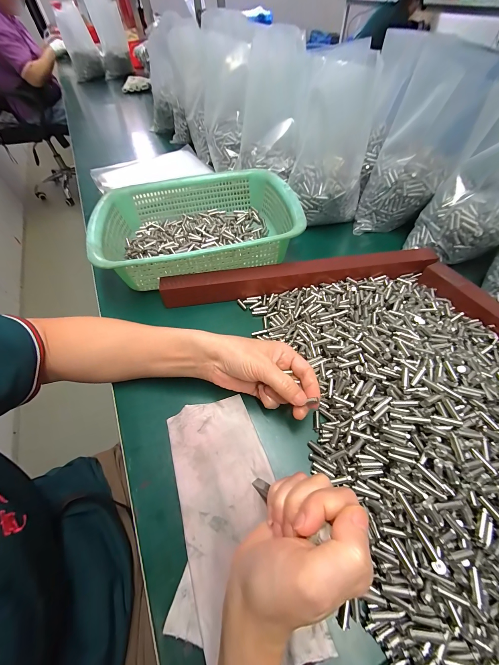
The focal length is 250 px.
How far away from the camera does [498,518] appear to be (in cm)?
18.0

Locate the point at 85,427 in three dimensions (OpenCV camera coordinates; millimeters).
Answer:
(-321, 186, 485)

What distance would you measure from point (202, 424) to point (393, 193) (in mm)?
453

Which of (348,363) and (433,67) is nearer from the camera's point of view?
(348,363)

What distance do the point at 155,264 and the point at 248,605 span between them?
1.074 feet

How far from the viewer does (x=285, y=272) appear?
35.1 centimetres

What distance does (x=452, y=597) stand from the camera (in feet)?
0.54

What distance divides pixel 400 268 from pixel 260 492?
35.6 centimetres

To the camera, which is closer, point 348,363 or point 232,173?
point 348,363

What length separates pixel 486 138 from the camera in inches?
12.15

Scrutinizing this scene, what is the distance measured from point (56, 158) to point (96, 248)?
8.337 feet

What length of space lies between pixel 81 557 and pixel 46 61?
256.0 centimetres

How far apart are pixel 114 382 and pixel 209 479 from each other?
6.00 inches

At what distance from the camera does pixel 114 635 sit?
0.827 ft

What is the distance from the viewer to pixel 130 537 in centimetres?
33.2

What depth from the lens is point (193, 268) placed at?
349 mm

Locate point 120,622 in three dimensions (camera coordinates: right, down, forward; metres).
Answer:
(-0.138, 0.309, 0.265)

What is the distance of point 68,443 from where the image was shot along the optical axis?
46.5 centimetres

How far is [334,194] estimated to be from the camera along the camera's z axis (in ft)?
1.33

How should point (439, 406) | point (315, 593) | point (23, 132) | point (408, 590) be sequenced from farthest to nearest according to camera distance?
point (23, 132) > point (439, 406) > point (408, 590) > point (315, 593)

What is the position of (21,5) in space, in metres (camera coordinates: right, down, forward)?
(-1.215, -1.749, 1.326)

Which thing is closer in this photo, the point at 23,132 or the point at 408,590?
the point at 408,590

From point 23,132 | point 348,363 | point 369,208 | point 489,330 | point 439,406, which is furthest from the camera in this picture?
point 23,132
